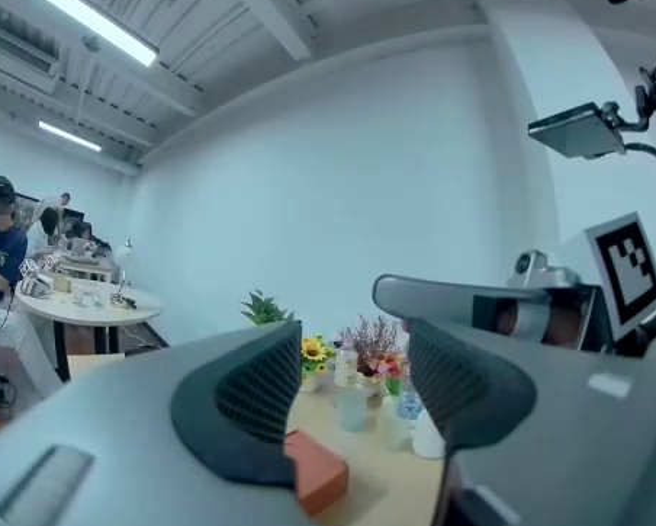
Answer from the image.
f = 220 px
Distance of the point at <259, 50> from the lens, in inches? ~58.6in.
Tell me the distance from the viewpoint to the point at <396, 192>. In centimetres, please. ~109.3cm.
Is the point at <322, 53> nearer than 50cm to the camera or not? Nope.
